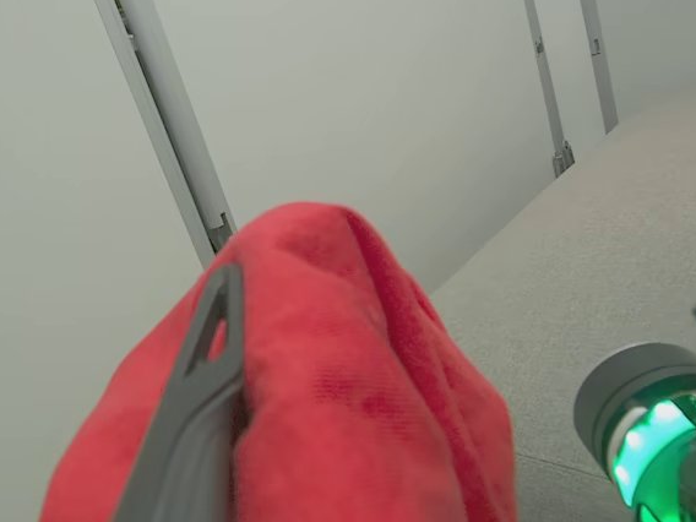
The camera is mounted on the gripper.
Operator: which is deeper the surface at (306, 105) or the surface at (554, 169)
Robot: surface at (554, 169)
Operator: Could you check which is nearer to the camera, the surface at (6, 41) or the surface at (97, 242)?
Robot: surface at (6, 41)
Operator: From the camera's point of view, is the surface at (17, 56) more than 20 centimetres away? Yes or no?
Robot: Yes
